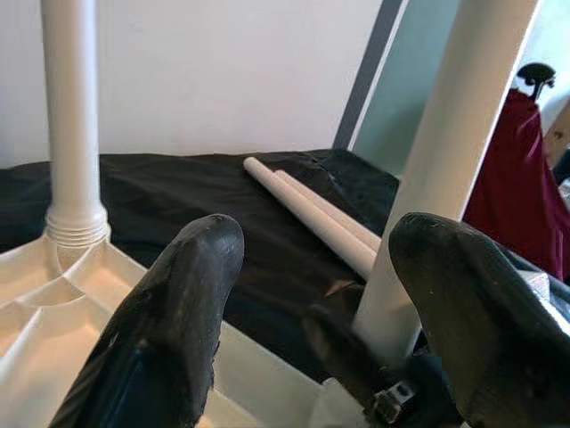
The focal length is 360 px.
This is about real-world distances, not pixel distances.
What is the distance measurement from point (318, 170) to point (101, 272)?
1.613 feet

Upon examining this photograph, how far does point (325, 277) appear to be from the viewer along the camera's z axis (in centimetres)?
44.6

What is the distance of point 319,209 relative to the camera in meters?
0.559

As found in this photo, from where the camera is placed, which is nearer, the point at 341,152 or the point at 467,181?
the point at 467,181

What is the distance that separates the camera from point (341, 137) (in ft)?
3.113

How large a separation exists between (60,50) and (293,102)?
598mm

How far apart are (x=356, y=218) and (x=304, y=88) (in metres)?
0.375

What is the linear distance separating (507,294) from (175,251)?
6.2cm

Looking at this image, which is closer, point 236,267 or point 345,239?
point 236,267

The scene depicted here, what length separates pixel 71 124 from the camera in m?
0.298

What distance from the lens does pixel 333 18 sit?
0.794 meters

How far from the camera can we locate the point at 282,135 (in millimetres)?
849

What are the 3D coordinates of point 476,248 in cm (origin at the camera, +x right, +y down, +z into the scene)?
(3.7, 0.7, 7.2)

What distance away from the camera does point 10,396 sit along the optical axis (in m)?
0.221

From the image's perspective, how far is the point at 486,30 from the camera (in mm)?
167

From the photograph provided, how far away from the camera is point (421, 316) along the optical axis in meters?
0.085

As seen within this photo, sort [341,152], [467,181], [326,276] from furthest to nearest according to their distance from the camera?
[341,152] → [326,276] → [467,181]

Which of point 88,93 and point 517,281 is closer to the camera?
point 517,281

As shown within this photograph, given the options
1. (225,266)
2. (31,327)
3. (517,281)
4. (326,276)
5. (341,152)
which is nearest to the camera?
(517,281)

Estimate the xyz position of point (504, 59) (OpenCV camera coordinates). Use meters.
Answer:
(0.099, -0.071, 0.168)

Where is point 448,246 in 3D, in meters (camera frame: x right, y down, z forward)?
(0.033, 0.007, 0.076)

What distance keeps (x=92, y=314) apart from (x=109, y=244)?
8.5 cm

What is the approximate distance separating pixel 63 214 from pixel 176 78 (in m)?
0.378
